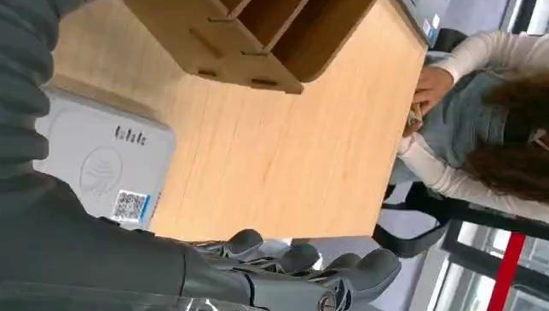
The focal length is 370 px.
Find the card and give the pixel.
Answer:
(413, 117)

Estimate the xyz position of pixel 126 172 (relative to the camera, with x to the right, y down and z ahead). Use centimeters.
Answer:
(-10.5, 1.3, 26.9)

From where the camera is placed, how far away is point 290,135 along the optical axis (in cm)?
43.0

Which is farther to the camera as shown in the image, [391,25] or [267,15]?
[391,25]

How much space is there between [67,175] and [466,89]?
33.81 inches

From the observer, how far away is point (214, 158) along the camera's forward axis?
35.9 centimetres

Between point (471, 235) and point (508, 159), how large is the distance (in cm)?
261.5

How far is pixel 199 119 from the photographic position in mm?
339

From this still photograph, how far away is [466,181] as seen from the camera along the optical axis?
0.860 meters

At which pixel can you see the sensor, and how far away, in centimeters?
(98, 169), 25.4 centimeters

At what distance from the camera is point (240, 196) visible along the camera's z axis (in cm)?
39.3

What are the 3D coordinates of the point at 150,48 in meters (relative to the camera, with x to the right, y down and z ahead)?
(-0.095, -0.082, 0.292)

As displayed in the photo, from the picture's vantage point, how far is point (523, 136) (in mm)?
754

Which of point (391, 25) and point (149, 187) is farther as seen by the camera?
point (391, 25)

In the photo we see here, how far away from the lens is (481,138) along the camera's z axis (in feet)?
2.677

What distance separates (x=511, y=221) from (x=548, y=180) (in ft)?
1.135

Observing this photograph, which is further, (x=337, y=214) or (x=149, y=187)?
(x=337, y=214)

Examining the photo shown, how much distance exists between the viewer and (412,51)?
1.921 ft

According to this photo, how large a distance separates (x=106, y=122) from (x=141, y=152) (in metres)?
0.033
